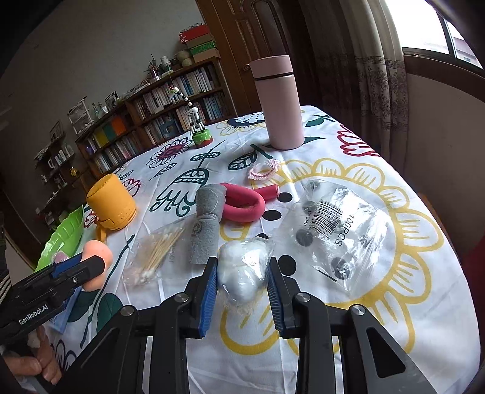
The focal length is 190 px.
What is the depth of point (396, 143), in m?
0.805
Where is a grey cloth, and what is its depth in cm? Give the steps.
Location: (211, 196)
Endpoints: (195, 222), (219, 225)
Apparent span = √((219 - 195)² + (225 - 222)²) = 24 px
Real span ≈ 2.5 cm
Distance = focal length × real span / apparent span = 190 × 2.5 / 24 = 19.8 cm
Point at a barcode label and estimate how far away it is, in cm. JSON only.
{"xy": [326, 218], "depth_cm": 15.2}
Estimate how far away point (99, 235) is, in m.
0.269
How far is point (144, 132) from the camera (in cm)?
136.4
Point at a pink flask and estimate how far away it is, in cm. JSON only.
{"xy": [273, 75], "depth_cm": 21.1}
